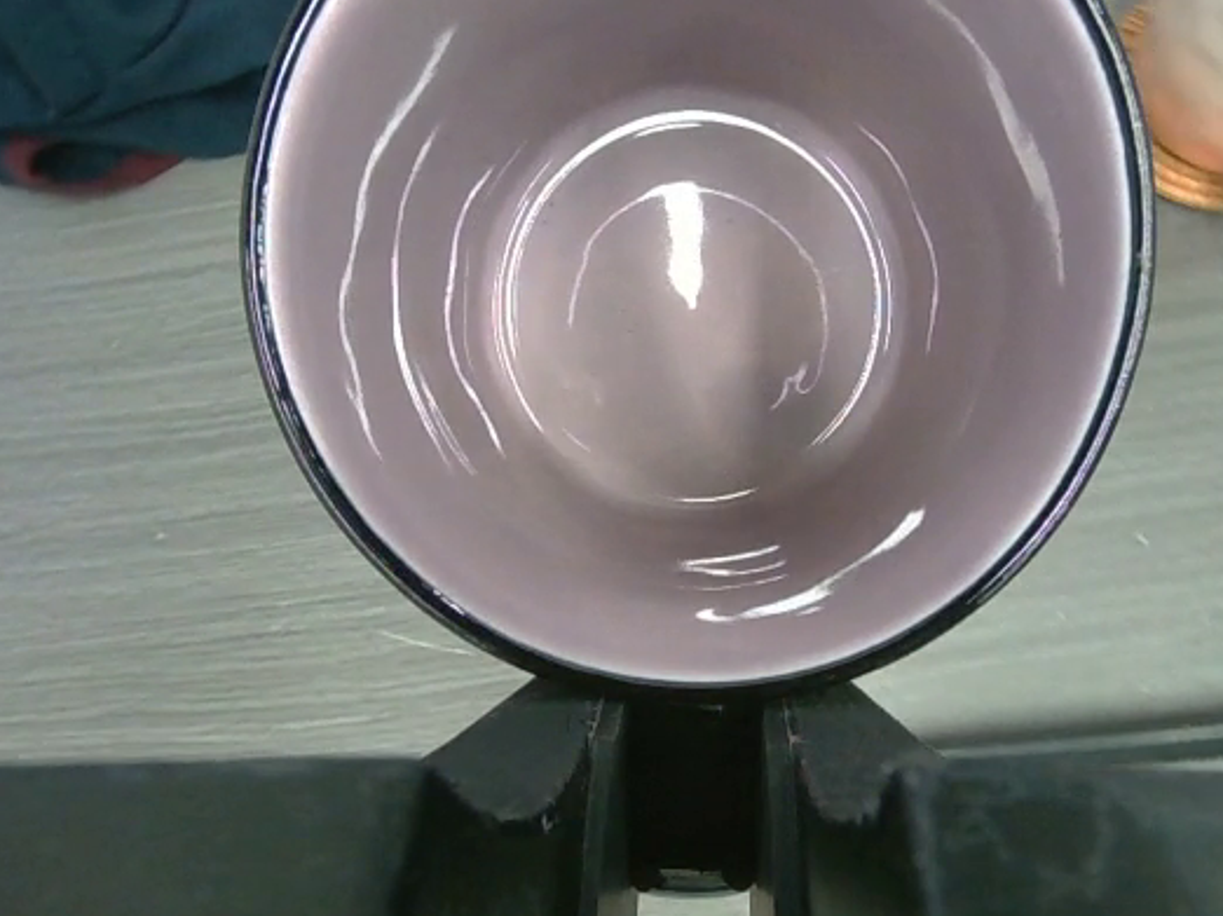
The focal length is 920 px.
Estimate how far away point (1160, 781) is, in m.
0.03
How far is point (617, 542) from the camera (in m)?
0.12
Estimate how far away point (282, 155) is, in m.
0.09
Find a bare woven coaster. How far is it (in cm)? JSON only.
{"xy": [1184, 183], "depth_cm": 34.4}
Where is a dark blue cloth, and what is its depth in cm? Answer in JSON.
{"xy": [111, 57], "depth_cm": 35.1}
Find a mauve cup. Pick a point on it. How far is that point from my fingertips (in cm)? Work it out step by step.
Where the fingertips would meet: pixel (689, 609), depth ≈ 14.9 cm
Mauve cup: pixel (699, 277), depth ≈ 12.4 cm
Ahead = object depth - fingertip depth = 12.4 - 14.9 = -2.5 cm
Right of the fingertips ≈ 0.2 cm
Down from the fingertips ≈ -4.8 cm
Total distance = √(ahead² + right² + down²) = √((-2.5)² + 0.2² + (-4.8)²) = 5.4 cm
